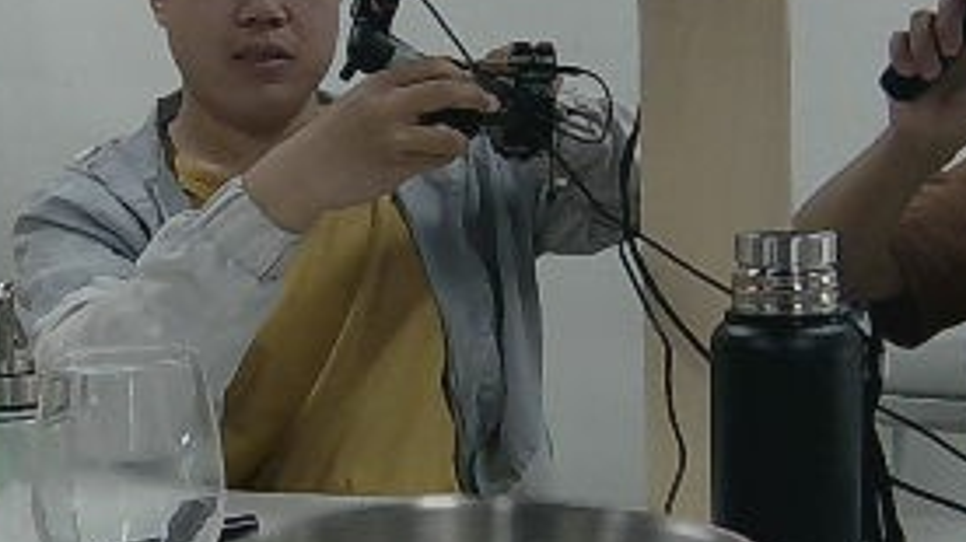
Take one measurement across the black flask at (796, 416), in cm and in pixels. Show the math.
True span ≈ 6.8 cm
Edges: (712, 416), (862, 416)
Span in pixels = 862 - 712 = 150 px
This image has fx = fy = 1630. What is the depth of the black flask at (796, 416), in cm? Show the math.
Distance = focal length * true span / span in pixels = 1630 * 6.8 / 150 = 73.9 cm
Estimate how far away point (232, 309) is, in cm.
117.2
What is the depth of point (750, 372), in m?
0.755
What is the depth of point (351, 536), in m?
0.298
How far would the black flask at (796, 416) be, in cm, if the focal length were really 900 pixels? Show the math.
Distance = focal length * true span / span in pixels = 900 * 6.8 / 150 = 40.8 cm
